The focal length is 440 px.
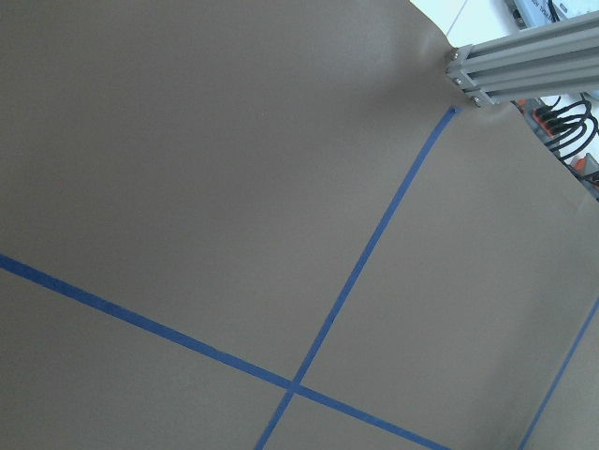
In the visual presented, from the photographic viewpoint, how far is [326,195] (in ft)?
1.440

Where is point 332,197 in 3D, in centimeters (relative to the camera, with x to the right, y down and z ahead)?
(3.3, -3.1, 44.2)

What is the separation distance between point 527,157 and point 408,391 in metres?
0.323

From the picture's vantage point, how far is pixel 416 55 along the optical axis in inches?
17.87

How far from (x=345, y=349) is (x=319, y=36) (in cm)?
32.2

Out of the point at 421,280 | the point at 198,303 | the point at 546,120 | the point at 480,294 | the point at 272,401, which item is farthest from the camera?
the point at 546,120

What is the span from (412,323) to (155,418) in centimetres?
29.2

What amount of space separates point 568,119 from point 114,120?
0.605 metres

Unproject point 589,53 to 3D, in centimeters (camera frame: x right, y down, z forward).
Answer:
(22.9, -13.8, 34.3)

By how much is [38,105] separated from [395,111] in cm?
32.4

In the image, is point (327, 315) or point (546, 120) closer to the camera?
point (327, 315)

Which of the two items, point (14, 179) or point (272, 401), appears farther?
point (272, 401)

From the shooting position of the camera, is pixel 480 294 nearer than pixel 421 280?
No

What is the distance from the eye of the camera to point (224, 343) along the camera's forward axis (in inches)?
16.51

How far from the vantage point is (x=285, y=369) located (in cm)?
45.1

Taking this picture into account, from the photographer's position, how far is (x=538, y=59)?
1.255ft

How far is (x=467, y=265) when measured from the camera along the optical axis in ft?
1.735

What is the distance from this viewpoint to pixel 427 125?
473 millimetres

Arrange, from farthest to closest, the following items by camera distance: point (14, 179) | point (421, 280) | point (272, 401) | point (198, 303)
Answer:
point (421, 280) → point (272, 401) → point (198, 303) → point (14, 179)

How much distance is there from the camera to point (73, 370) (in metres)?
0.369

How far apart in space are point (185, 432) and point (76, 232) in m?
0.215

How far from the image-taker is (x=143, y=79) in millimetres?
356

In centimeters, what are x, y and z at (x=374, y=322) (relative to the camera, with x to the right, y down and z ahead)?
(8.4, 10.7, 48.7)
